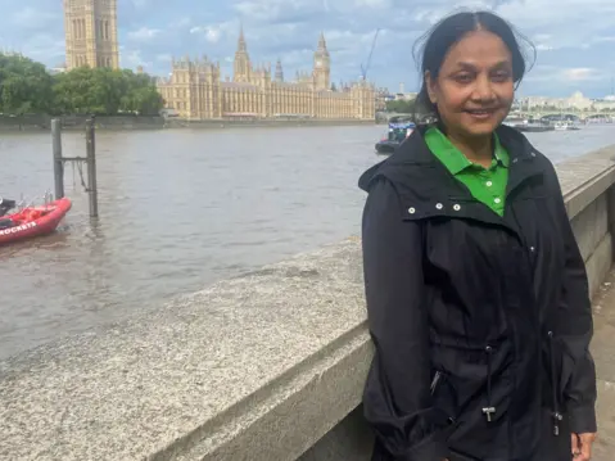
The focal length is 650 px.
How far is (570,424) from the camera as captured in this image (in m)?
1.57

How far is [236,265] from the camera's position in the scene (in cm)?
1406

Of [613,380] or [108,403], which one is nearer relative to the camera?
[108,403]

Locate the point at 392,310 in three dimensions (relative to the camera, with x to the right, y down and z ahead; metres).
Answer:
(0.18, 0.17, 1.35)

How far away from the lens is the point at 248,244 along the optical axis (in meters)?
16.2

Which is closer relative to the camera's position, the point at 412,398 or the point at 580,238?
the point at 412,398

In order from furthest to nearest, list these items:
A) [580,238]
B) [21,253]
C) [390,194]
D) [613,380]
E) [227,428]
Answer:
1. [21,253]
2. [580,238]
3. [613,380]
4. [390,194]
5. [227,428]

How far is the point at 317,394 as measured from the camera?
1364mm

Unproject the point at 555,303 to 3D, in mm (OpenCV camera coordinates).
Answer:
(583, 172, 1503)

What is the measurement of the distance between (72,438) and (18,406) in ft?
0.54

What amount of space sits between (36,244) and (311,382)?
16823 mm

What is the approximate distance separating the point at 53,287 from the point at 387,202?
12700 millimetres

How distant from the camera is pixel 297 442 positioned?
131 centimetres

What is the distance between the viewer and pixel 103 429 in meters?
1.09

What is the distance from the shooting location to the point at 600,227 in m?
5.02

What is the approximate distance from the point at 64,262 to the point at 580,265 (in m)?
14.7

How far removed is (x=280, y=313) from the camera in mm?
1664

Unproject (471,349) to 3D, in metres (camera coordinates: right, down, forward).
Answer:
(0.35, 0.26, 1.39)

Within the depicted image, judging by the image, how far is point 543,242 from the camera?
1469 mm

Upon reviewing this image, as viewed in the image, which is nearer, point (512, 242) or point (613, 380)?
point (512, 242)

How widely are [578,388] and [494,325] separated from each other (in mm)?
359

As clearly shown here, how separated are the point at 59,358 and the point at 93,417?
328mm

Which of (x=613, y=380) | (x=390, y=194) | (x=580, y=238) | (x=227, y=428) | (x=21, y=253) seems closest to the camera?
(x=227, y=428)
